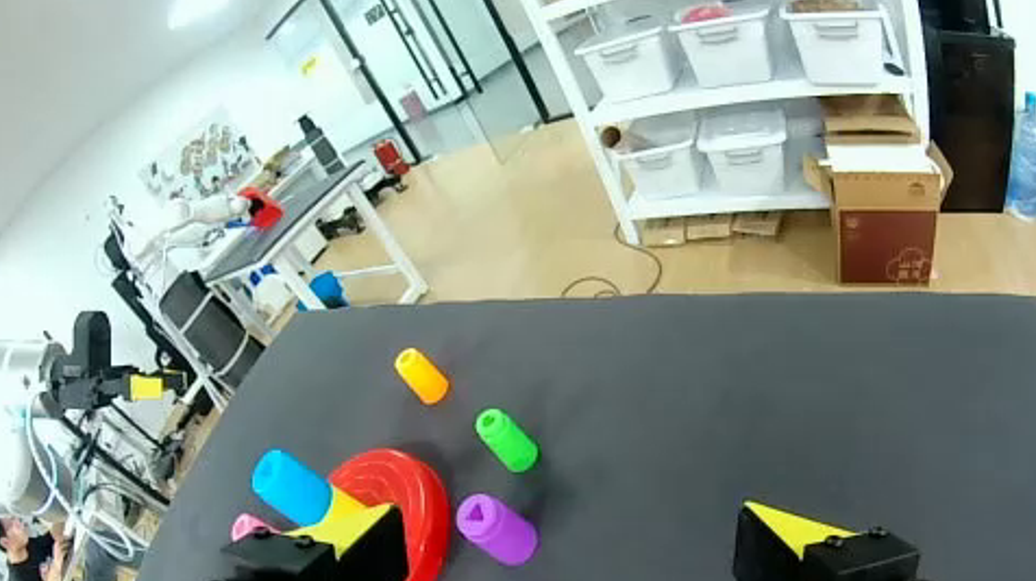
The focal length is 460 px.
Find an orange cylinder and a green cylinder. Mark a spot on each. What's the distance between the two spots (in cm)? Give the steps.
Orange cylinder: pixel (416, 371), depth ≈ 42.9 cm
Green cylinder: pixel (503, 436), depth ≈ 33.5 cm
Offset in the image plane ≈ 11.3 cm
Depth offset = 42.9 − 33.5 = 9.4 cm
Distance = √(offset in the image plane² + depth offset²) = √(11.3² + 9.4²) = 14.7 cm
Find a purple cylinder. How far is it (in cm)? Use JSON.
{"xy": [488, 523], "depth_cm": 27.0}
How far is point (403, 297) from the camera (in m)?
2.229
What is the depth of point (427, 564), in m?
0.307
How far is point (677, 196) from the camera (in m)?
1.679
